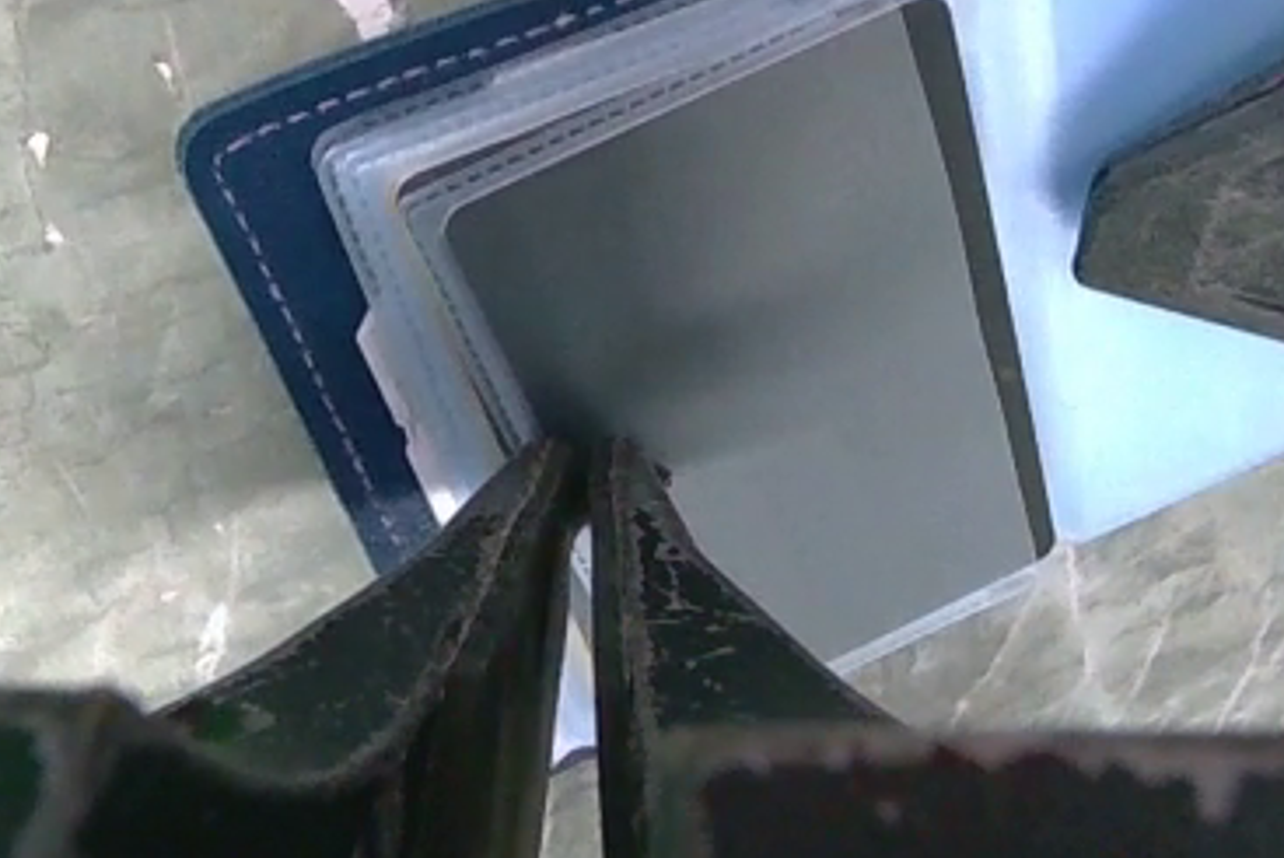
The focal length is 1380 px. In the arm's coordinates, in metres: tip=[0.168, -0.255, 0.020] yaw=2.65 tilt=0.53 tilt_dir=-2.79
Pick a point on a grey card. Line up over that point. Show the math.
Grey card: at (750, 288)
Where the gripper would land: (592, 411)
Error right in the picture ≈ 0.013 m
Error up in the picture ≈ 0.020 m
Picture right, in the arm's axes = (cos(yaw), sin(yaw)) = (cos(2.65), sin(2.65)) = (-0.882, 0.472)
Picture up, in the arm's axes = (-sin(yaw), cos(yaw)) = (-0.472, -0.882)
Move = error right × picture right + error up × picture up = 0.013 × (-0.882, 0.472) + 0.020 × (-0.472, -0.882) = (-0.021, -0.012) m
Target = tip + move = (0.168, -0.255) + (-0.021, -0.012) = (0.147, -0.267) m
Length of the move = √((-0.021)² + (-0.012)²) = 0.024 m
Lined up to begin with (within 0.02 m)? 0.024 ≥ 0.02, so no
